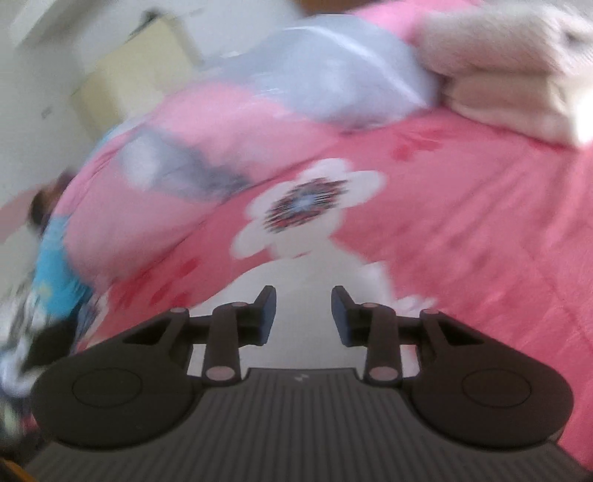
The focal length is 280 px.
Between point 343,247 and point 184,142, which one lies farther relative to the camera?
point 184,142

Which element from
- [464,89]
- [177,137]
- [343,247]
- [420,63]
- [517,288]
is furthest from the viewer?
[177,137]

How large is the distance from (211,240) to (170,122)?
24.9cm

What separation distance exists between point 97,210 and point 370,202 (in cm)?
55.6

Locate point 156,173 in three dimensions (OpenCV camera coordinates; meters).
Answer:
(-0.292, -0.112, 0.493)

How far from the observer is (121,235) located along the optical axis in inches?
19.28

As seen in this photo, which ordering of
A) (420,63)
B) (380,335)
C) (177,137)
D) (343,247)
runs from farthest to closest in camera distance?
(177,137) > (420,63) > (343,247) > (380,335)

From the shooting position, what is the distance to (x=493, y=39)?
193 mm

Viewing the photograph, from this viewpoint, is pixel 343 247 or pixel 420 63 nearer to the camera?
pixel 343 247

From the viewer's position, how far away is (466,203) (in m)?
0.233

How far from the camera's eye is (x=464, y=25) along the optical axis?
231 millimetres

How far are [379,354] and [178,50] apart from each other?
229.7 cm

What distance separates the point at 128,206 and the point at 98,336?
0.901ft

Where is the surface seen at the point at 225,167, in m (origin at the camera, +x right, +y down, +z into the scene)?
(-0.151, -0.121, 0.521)

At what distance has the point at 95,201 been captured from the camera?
0.495m

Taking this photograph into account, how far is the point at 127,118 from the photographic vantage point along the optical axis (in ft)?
5.704

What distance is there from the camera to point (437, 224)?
0.761 feet

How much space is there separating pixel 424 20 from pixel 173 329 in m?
0.537

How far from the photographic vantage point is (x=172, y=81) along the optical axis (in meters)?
1.729

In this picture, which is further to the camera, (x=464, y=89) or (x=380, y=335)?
(x=464, y=89)

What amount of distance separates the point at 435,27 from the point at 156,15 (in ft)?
7.185

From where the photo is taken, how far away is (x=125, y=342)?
6.0 cm

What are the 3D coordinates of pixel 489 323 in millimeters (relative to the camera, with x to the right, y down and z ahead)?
(114, 57, 134)
